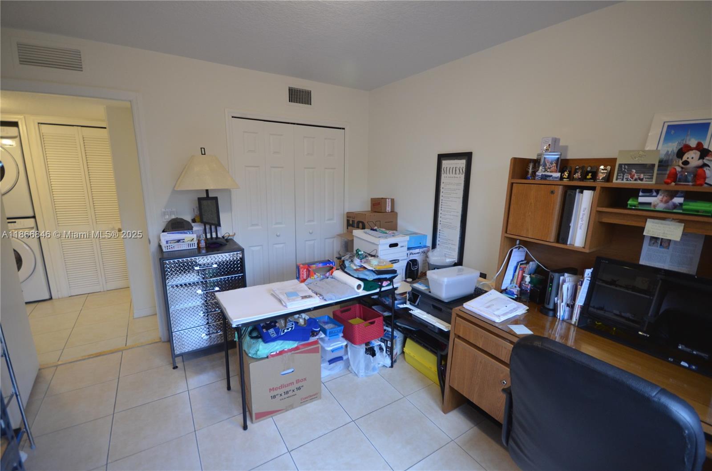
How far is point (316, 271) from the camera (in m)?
2.32
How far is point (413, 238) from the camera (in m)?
2.71
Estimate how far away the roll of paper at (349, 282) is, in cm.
224.6
